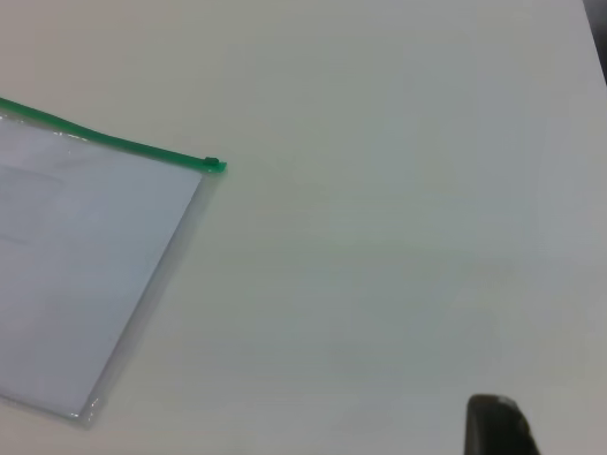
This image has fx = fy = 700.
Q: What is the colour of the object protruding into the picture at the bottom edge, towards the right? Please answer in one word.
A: Black
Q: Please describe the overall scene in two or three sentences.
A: A smooth, pale surface fills most of the view, and a transparent zip pouch lies at the left, partly cut off by the edge of the picture. A dark object, probably part of the gripper, protrudes from the bottom edge towards the right. A small dark area is also visible in the upper right corner.
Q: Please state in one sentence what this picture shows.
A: The picture shows a clear plastic pouch with a green zip closure lying on a pale, otherwise largely empty surface.
Q: Pick the nearer of the surface at column 548, row 409 and the point at column 422, row 199.
A: The surface at column 548, row 409
